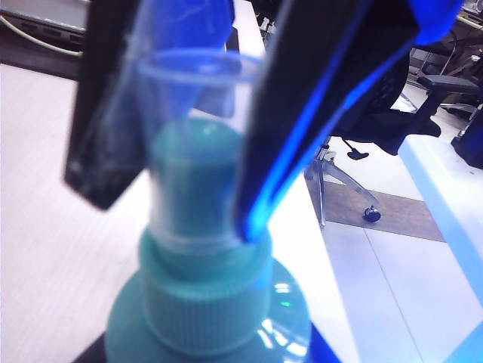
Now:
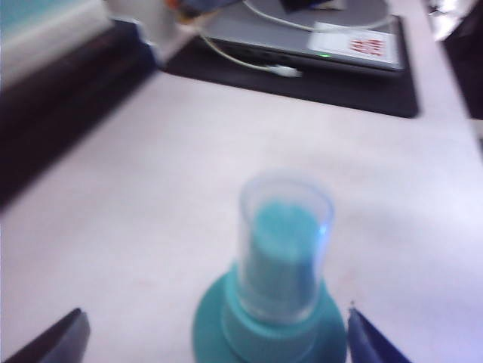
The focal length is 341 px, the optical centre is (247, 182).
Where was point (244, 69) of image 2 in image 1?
[48, 53]
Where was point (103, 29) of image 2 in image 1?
out of view
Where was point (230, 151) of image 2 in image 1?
[10, 146]
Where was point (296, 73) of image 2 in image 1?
hidden
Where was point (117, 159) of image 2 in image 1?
out of view
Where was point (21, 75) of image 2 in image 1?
out of view
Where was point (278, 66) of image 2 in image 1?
hidden
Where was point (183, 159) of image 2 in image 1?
out of view
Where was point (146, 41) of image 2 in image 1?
out of view
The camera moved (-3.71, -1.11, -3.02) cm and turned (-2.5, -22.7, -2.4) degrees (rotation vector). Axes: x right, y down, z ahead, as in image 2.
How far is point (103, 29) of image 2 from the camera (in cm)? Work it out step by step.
In image 1: out of view, so can't triangulate
Depth ≈ 30.7 cm
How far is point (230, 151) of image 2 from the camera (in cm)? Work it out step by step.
In image 1: (10, 146)
Lens distortion: small
Corrected for the turn = (10, 146) rotated by (2.5, 22.7, 2.4) degrees = (175, 132)
Disparity in x = 175 - 230 = -55 px
Pixels from centre = 175 - 247 = -72 px
Depth = (focal length × move right - pixels from centre × move ahead) / disparity = (341 × (-3.71) - (-72) × (-3.02)) / (-55) = (-1265.11 - 217.44) / (-55) = -1482.55 / (-55) = 27.0 cm
